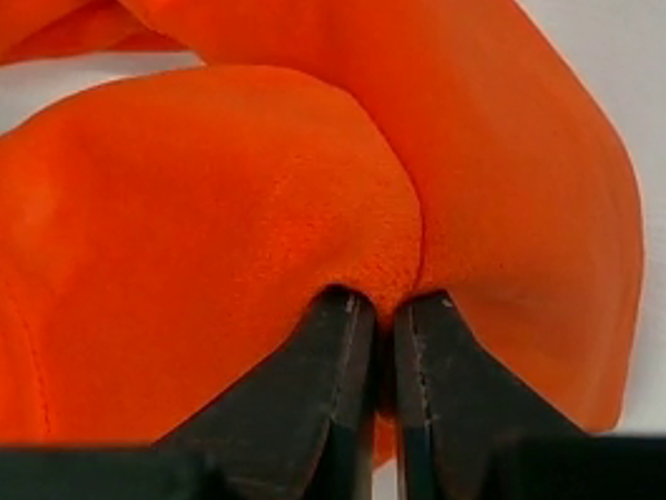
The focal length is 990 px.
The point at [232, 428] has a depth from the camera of 8.5 cm.
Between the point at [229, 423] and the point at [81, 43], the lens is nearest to the point at [229, 423].
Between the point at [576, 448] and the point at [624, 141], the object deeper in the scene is the point at [624, 141].
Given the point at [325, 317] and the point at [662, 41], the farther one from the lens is the point at [662, 41].
